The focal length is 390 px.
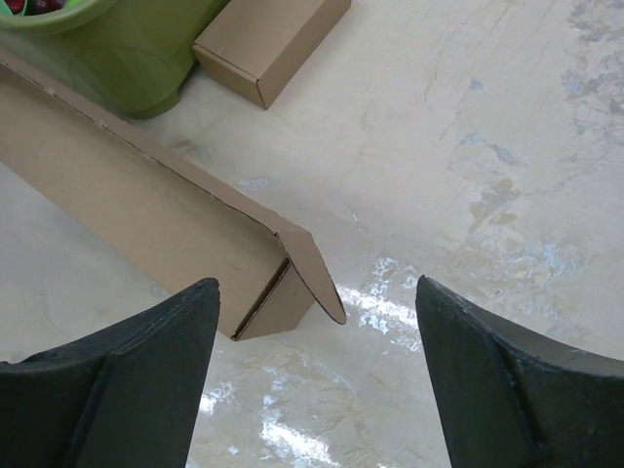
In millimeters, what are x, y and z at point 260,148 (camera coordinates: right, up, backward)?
(-67, 103, -435)

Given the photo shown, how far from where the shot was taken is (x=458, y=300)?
117mm

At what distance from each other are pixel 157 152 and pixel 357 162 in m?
0.245

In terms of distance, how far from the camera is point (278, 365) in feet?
1.219

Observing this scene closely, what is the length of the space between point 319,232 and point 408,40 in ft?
0.868

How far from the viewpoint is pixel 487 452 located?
8.6cm

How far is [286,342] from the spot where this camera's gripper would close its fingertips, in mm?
244

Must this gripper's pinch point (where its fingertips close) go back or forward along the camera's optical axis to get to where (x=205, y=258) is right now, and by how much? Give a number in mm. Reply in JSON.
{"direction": "forward", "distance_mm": 64}

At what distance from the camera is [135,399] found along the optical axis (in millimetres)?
82

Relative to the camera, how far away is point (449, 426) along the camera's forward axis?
11.1cm

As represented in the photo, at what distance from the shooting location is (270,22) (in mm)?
416

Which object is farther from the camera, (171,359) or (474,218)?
(474,218)

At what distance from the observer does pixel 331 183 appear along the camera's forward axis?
0.419 meters

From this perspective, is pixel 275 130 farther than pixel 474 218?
Yes

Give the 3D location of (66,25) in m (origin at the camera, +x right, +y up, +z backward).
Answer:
(-0.195, 0.165, -0.292)

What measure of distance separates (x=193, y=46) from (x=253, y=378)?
0.356 meters

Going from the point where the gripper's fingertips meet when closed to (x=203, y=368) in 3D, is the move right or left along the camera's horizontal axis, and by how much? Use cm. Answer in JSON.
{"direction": "left", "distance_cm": 3.8}

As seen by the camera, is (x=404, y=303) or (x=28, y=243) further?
(x=28, y=243)

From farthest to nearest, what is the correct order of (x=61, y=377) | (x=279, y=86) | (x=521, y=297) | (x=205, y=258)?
(x=279, y=86), (x=521, y=297), (x=205, y=258), (x=61, y=377)

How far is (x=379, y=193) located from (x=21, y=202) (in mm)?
407

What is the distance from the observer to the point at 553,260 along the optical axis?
1.255 feet

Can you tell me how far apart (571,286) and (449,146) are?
0.188 meters

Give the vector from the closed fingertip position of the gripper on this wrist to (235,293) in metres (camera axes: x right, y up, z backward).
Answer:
(-0.044, -0.011, -0.057)

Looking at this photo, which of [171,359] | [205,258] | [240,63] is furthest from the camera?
[240,63]

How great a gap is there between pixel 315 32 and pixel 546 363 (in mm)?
461

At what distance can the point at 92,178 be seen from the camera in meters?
0.232

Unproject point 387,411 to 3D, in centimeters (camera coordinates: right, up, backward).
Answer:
(6.3, -16.0, -35.5)
